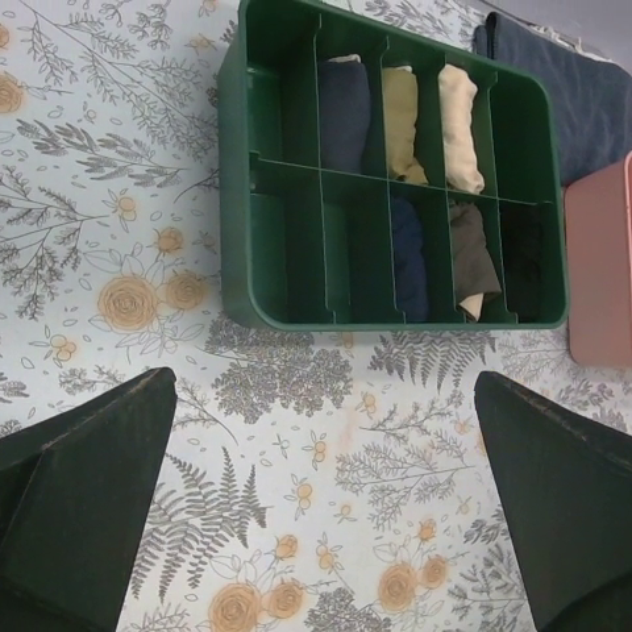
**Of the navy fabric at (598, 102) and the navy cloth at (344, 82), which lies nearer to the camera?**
navy cloth

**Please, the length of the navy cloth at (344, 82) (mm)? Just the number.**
82

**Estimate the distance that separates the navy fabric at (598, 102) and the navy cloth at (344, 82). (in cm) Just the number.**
40.8

